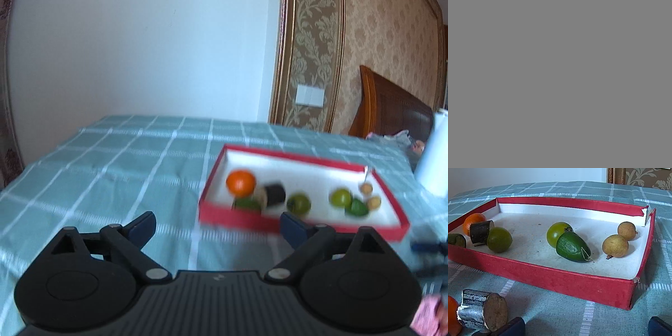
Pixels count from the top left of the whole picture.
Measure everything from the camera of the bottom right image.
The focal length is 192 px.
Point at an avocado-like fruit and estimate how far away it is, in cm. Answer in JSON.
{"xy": [572, 247], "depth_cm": 20.7}
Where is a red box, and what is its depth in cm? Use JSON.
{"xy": [547, 279], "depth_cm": 17.0}
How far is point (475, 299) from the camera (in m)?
0.131
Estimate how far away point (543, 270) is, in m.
0.162
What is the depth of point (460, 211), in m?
0.416
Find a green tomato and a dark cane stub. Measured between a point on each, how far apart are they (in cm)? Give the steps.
Green tomato: pixel (556, 233), depth ≈ 22.4 cm
Dark cane stub: pixel (480, 231), depth ≈ 23.5 cm
Gap in the image plane ≈ 11.4 cm
Depth gap = 23.5 - 22.4 = 1.1 cm
Distance = sqrt(gap in the image plane^2 + depth gap^2) = sqrt(11.4^2 + 1.1^2) = 11.5 cm
